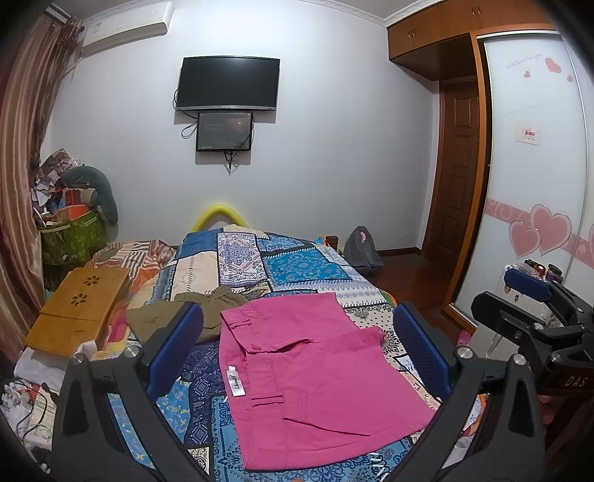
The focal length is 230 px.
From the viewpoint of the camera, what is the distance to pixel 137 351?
6.3 centimetres

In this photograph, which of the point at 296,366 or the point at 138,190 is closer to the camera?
the point at 296,366

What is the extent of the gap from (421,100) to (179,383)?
109.51 inches

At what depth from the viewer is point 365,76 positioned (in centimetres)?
160.3

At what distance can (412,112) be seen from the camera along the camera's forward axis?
1.852 m

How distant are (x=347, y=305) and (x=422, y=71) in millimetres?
2444

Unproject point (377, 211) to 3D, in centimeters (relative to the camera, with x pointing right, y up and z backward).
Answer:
(77.8, 27.0, -212.7)

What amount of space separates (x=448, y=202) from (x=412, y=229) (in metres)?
0.540

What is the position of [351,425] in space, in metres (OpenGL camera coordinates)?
(0.072, -0.249, -0.223)

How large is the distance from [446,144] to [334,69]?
4.474 feet

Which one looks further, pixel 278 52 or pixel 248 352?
pixel 278 52

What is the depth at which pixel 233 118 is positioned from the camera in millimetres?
1406

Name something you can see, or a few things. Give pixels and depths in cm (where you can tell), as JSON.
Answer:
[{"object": "wardrobe", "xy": [534, 167]}, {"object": "patchwork bedspread", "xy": [297, 266], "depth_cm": 80.9}, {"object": "wooden lap tray", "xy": [74, 311]}]

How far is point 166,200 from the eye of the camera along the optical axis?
1.522 metres

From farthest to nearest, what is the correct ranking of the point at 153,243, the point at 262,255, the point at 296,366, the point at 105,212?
the point at 105,212 → the point at 153,243 → the point at 262,255 → the point at 296,366

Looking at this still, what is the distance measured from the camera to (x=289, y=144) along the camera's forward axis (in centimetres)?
166.1

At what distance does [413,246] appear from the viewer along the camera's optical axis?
2465 mm

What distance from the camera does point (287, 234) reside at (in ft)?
6.309
